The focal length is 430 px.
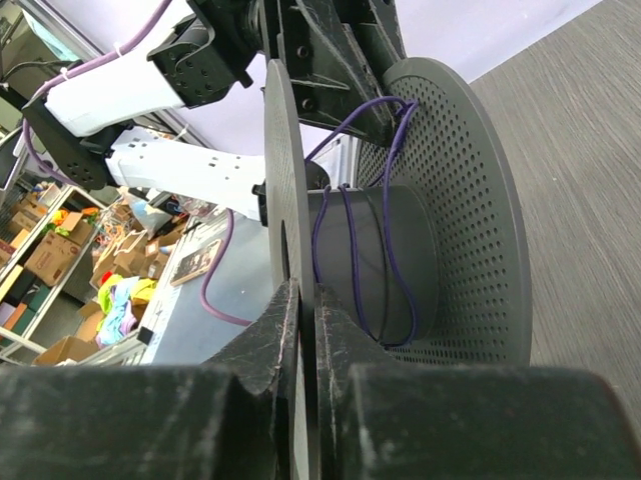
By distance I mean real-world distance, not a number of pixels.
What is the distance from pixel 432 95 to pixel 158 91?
0.300 metres

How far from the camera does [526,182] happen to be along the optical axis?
446 millimetres

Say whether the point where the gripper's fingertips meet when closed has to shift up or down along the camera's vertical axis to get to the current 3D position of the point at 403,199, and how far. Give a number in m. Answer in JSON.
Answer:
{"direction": "up", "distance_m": 0.036}

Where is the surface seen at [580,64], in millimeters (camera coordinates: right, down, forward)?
(301, -204, 500)

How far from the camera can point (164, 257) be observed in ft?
11.216

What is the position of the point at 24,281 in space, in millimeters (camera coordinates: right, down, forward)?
(-2535, 356, 3652)

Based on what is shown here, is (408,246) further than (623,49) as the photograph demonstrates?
No

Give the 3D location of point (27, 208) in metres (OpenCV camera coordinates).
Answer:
(-2.662, -0.286, 3.877)

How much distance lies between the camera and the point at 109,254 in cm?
376.5

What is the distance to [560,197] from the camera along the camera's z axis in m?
0.405

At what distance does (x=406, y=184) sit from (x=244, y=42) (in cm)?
22.0

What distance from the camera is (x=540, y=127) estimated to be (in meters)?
0.480

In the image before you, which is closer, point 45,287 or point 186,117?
point 186,117

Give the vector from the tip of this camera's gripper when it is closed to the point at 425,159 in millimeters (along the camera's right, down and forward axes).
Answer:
(50, -52, 39)

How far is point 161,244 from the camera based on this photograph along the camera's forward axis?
11.474ft

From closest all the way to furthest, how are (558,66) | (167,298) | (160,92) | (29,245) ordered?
(160,92) → (558,66) → (167,298) → (29,245)

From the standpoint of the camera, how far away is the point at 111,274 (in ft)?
11.317

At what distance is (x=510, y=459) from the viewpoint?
0.098 feet

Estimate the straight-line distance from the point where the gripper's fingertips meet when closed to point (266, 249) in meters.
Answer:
0.589

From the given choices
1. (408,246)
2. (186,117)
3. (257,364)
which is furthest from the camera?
(186,117)

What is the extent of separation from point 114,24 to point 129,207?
3541mm

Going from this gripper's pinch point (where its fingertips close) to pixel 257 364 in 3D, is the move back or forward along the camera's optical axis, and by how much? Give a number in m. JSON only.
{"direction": "back", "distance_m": 0.072}

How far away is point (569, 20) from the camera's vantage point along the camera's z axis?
57.1cm

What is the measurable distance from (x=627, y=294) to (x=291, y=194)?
30.0cm

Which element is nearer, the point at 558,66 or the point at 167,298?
the point at 558,66

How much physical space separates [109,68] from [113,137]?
0.117 metres

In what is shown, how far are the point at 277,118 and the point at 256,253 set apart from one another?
2.001 feet
